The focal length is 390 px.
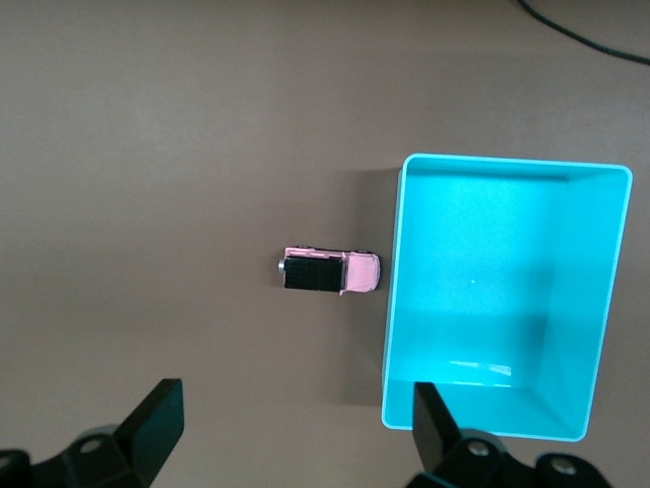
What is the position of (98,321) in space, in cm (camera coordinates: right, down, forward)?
(-30.9, 10.2, 52.4)

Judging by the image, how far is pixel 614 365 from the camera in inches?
19.79

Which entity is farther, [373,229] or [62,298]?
[62,298]

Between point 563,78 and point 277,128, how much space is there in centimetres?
33.6

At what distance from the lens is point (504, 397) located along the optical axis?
49.3cm

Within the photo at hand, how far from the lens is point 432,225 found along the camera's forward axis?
18.94 inches

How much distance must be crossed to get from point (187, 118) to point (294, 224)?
18.1 cm

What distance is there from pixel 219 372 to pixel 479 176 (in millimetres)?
418

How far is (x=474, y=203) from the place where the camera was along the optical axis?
476 millimetres

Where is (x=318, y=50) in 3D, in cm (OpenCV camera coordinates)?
(-1.1, -22.6, 45.3)

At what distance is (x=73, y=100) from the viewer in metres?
0.477

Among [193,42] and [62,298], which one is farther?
[62,298]

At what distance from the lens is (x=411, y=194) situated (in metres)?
0.474

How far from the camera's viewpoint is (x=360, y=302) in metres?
0.502

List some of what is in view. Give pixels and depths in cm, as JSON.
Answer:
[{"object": "empty bin", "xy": [489, 295], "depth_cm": 49.6}, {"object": "jeep", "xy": [330, 272], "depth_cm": 47.2}]

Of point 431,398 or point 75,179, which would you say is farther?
point 75,179

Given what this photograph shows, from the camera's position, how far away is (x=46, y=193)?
19.60 inches

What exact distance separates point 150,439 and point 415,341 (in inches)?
16.73
